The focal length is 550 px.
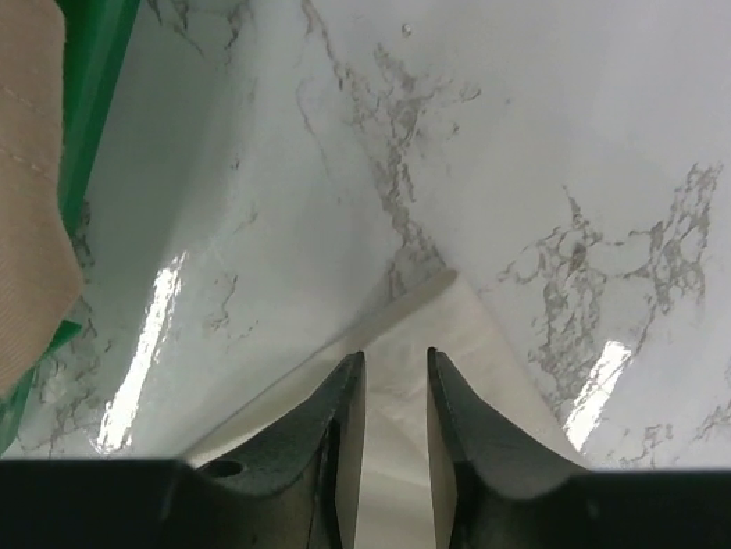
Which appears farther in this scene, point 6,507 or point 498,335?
point 498,335

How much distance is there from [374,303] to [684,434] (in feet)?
0.431

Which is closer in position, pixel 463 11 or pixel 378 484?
pixel 463 11

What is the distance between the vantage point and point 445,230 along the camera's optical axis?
17.1 centimetres

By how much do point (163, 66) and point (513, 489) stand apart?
14.4cm

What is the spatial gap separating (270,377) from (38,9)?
0.120 metres

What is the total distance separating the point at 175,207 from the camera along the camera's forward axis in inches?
6.37

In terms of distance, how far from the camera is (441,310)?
17.6cm

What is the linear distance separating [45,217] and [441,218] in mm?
112

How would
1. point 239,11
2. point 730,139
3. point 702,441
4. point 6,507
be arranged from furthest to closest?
point 702,441, point 730,139, point 239,11, point 6,507

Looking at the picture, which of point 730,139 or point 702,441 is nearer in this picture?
point 730,139

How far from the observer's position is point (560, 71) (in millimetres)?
165

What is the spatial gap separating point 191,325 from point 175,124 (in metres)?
0.059

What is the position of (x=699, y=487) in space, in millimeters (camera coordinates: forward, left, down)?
(31, -20, 13)

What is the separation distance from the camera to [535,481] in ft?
0.215

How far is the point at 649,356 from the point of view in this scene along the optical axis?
188mm

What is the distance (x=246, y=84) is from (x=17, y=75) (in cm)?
8.4

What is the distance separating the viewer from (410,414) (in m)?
0.182

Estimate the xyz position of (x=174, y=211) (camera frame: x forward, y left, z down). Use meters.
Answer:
(0.162, 0.055, -0.018)

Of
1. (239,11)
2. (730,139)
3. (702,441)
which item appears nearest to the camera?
(239,11)

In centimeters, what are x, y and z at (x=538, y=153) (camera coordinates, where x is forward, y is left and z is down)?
(17.0, -5.4, -3.8)

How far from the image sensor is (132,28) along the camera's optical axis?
149 mm

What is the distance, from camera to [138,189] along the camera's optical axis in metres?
0.160
